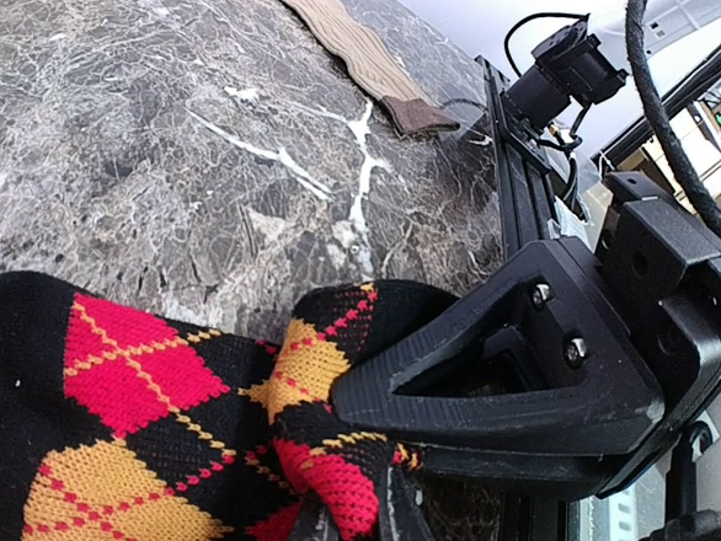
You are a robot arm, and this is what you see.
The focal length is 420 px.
Q: Distance of point (x=30, y=244) from camera < 5.8 cm? Write 1 for yes and 0 for no.
A: 0
Q: How far away does point (x=537, y=108) sit from the point where this was shot in centimetres? Leave out the unit.
A: 41.6
Q: Find the depth of point (x=377, y=520). (Unit: centimetres) Leave out the unit.
A: 7.0
Q: Along the viewing direction, how far away is point (x=415, y=157) in centimetres? Leave out the unit.
A: 24.7
Q: How far from the camera would you say point (x=89, y=242) is in centimetres? Leave out the unit.
A: 10.4
Q: If you measured straight from point (x=537, y=108) to point (x=89, y=242) with a ruler, what would you get in centimetres? Leave out the unit.
A: 44.9
